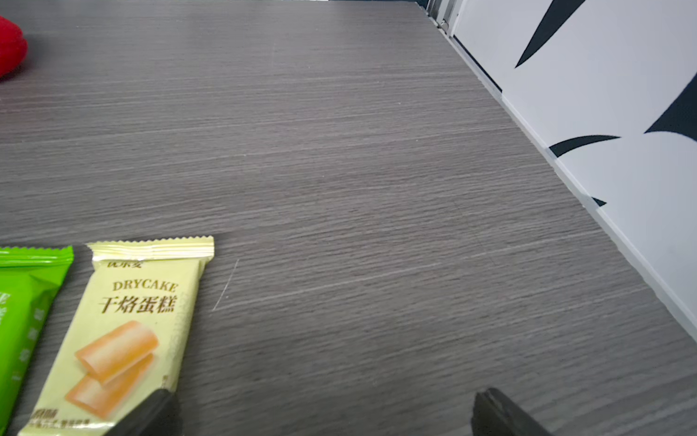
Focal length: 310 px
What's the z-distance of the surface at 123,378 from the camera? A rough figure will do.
approx. 0.12 m
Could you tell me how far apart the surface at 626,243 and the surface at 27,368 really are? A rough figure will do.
approx. 0.38 m
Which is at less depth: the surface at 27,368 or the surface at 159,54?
the surface at 27,368
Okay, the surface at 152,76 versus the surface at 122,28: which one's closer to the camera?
the surface at 152,76
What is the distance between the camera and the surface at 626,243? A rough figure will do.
approx. 0.26 m
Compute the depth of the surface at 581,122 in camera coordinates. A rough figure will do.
approx. 0.28 m
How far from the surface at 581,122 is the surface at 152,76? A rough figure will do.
approx. 0.37 m
